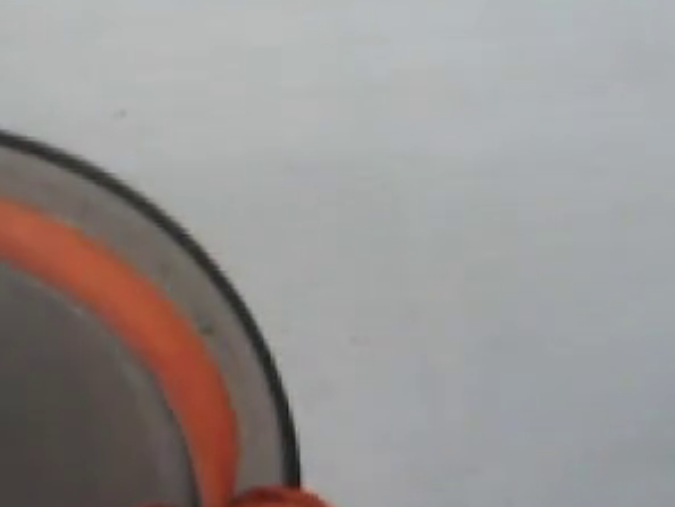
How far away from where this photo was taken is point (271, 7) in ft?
0.738

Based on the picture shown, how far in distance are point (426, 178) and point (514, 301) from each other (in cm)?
2.9

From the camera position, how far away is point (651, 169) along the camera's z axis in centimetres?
23.2

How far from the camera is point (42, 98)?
21.3 centimetres

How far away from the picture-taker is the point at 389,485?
0.210 meters

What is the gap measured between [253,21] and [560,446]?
10.1 centimetres

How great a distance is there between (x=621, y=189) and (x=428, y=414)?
60 mm

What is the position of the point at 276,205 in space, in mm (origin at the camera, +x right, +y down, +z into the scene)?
(-12, -9, 217)

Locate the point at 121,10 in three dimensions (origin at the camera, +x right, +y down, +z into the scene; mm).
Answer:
(-42, -48, 219)

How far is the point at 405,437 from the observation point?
0.213 metres

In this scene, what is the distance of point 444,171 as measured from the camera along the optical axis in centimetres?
22.5

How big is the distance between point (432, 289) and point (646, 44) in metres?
0.068

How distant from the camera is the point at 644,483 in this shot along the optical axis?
218mm

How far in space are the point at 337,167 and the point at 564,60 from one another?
0.169ft

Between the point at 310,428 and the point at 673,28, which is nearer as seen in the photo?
the point at 310,428

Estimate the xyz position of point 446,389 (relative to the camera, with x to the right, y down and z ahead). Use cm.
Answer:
(2.1, 2.6, 21.6)

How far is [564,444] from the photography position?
0.217 meters

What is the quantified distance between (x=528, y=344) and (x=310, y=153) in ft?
0.183

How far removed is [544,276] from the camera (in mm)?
224
